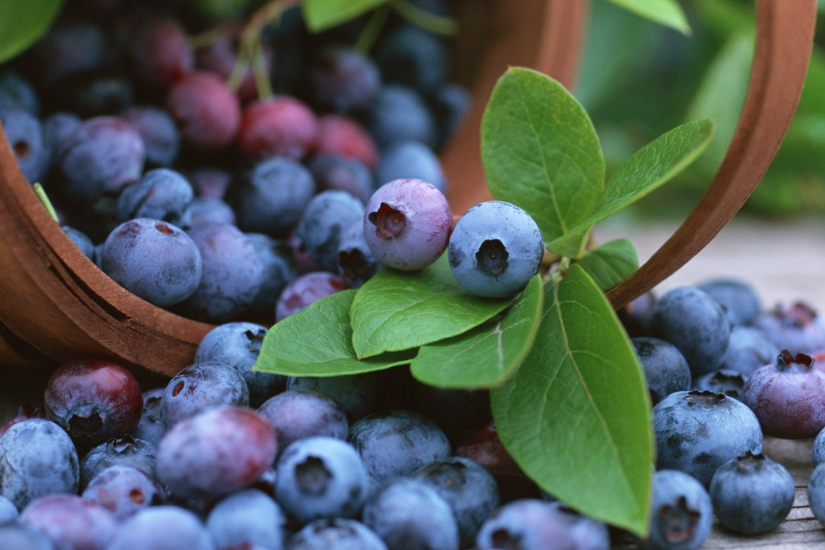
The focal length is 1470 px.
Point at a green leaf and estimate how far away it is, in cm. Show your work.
Position in the image: (581, 407)
Opposite edges: (559, 283), (602, 519)
Size in the image = sqrt((602 - 559)^2 + (519 - 283)^2) = 240 px
Real size ≈ 3.1 cm
Distance from the camera = focal length * real size / size in the image = 1470 * 3.1 / 240 = 19.0 cm
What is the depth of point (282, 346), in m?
0.20
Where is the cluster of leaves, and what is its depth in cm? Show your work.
Position in the image: (533, 332)
Opposite edges: (504, 443), (560, 87)
Size in the image = sqrt((560 - 504)^2 + (443 - 87)^2) = 360 px
Real size ≈ 5.0 cm
Distance from the camera = focal length * real size / size in the image = 1470 * 5.0 / 360 = 20.4 cm
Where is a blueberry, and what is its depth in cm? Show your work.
Position in the image: (215, 453)
Opposite edges: (158, 476), (272, 430)
Size in the image = sqrt((272 - 158)^2 + (476 - 430)^2) = 123 px
Real size ≈ 1.6 cm
Distance from the camera = focal length * real size / size in the image = 1470 * 1.6 / 123 = 19.1 cm
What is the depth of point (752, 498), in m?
0.20
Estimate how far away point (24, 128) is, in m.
0.25
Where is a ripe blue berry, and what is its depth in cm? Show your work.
Position in the image: (494, 249)
Opposite edges: (470, 291), (520, 209)
Size in the image = sqrt((520 - 470)^2 + (291 - 209)^2) = 96 px
Real size ≈ 1.4 cm
Distance from the camera = focal length * real size / size in the image = 1470 * 1.4 / 96 = 21.4 cm
